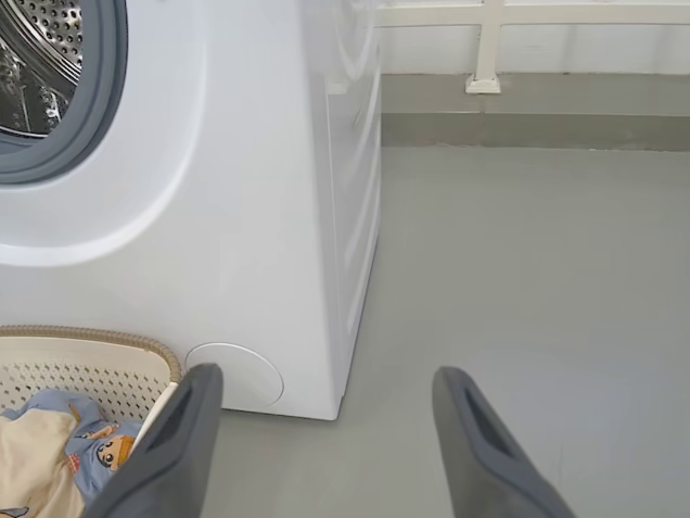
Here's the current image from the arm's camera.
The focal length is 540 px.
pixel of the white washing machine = (225,176)
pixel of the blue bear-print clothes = (94,436)
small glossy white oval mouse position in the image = Not in view.
